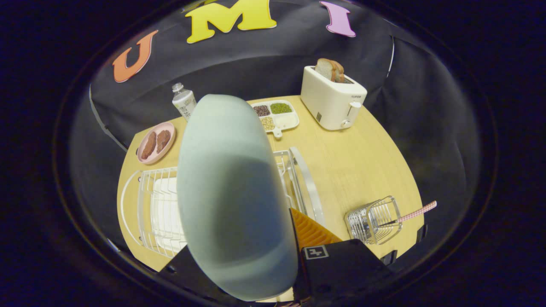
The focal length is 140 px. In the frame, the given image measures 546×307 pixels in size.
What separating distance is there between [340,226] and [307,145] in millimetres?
279

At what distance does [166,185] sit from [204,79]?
1.663ft

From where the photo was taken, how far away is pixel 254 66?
1.500 feet

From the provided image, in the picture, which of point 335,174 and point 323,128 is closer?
point 335,174

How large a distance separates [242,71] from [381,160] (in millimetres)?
684

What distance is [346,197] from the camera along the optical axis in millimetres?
311

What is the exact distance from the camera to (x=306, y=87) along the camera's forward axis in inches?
17.73

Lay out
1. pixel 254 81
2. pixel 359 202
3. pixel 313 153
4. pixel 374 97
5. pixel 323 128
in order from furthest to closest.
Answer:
pixel 374 97 → pixel 254 81 → pixel 323 128 → pixel 313 153 → pixel 359 202

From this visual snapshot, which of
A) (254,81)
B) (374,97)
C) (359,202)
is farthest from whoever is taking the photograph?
(374,97)

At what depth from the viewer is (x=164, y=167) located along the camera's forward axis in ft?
1.10

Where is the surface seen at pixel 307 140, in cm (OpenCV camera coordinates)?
(9.5, -5.9, 42.2)

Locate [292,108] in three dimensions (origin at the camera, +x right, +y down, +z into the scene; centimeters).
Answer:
(6.1, -21.6, 50.2)

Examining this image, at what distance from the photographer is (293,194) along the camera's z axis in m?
0.31

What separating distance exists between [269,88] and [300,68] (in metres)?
0.19

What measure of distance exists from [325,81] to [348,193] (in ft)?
1.24

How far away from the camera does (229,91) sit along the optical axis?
1.770 feet

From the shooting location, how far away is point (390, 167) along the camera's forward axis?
37.4cm

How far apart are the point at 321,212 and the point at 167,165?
45.7cm

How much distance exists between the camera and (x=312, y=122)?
0.47 m

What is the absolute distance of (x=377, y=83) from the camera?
54.3 centimetres

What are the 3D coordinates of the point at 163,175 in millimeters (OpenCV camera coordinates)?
(-353, 66, 311)

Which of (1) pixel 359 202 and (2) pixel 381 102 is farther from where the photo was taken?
(2) pixel 381 102

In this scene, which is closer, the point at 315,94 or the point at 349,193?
the point at 349,193
